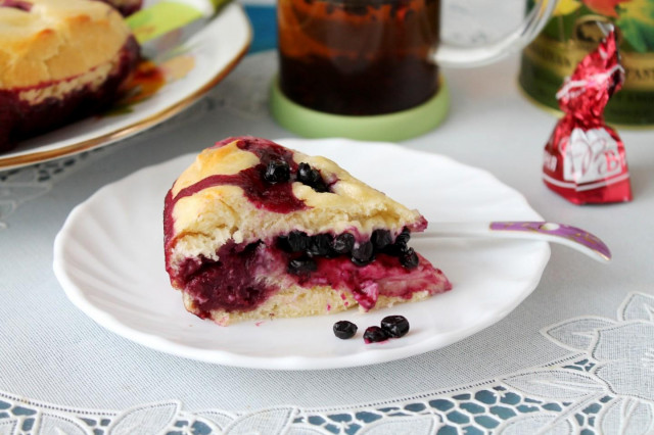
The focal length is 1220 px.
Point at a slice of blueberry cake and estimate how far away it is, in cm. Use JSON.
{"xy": [288, 237], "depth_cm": 46.6}
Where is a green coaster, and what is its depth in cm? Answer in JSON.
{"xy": [360, 124], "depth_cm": 60.3}
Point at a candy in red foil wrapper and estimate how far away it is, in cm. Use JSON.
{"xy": [588, 134], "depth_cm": 54.2}
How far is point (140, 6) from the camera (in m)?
0.678
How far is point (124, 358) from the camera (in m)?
0.454
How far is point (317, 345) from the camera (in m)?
0.442
